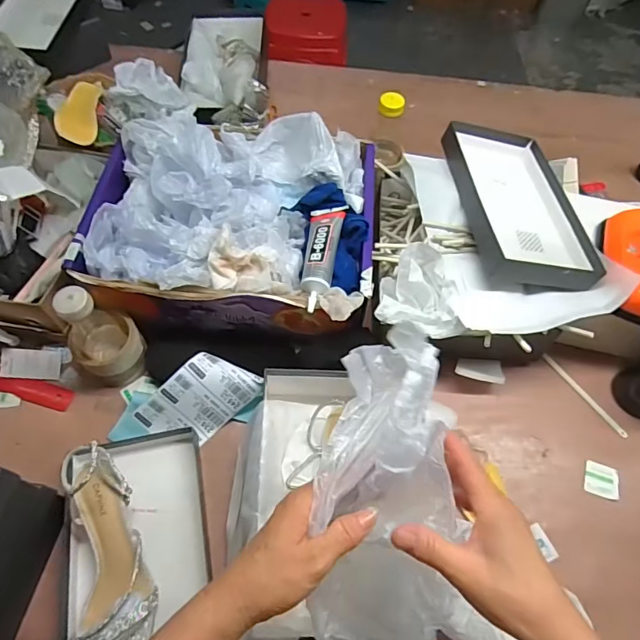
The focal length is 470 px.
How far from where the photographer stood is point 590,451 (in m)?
0.674

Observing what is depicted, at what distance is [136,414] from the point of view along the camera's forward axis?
0.642 metres

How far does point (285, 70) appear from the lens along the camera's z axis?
1.084m

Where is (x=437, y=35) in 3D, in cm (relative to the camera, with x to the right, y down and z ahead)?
(59.9, -145.2, 239.4)

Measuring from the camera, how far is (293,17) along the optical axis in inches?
62.18

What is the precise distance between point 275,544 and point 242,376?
356 mm

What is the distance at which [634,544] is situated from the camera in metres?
0.617

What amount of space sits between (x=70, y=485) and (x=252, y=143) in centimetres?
54.9

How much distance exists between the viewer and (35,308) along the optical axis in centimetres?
67.2

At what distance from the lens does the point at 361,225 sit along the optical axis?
0.643 metres

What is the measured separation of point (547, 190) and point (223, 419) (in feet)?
1.999

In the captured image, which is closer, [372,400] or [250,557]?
[250,557]

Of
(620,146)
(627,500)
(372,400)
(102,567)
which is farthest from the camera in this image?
(620,146)

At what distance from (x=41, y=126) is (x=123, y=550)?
70.3 cm

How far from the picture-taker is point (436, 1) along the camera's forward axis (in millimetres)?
2390

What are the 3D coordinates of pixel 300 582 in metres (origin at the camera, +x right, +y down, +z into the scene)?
(-0.013, 0.174, 0.310)

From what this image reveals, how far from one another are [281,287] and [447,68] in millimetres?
2229

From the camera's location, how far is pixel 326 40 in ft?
5.023

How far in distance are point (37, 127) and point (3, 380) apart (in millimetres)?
417

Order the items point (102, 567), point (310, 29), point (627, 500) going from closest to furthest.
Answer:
point (102, 567)
point (627, 500)
point (310, 29)

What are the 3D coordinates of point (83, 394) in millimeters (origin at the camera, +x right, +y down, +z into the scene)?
(-346, 110, 686)

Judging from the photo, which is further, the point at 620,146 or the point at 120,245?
the point at 620,146

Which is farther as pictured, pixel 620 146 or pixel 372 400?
pixel 620 146
